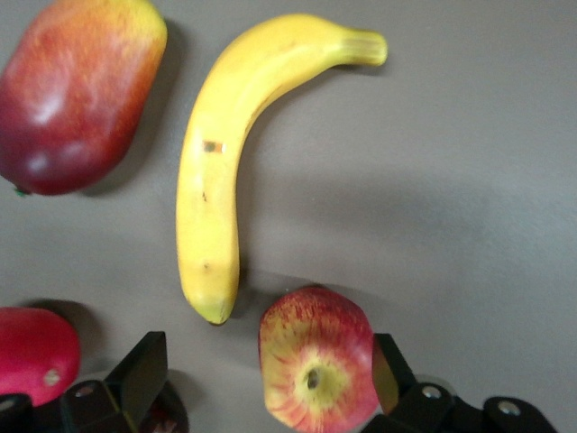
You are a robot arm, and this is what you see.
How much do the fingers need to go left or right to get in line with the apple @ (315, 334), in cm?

Right 2.3 cm

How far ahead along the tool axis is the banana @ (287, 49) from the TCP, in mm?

29 mm

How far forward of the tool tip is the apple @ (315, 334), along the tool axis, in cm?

1.1 cm

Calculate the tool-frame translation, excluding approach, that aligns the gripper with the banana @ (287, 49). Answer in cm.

Right 0.8 cm, up 14.9 cm

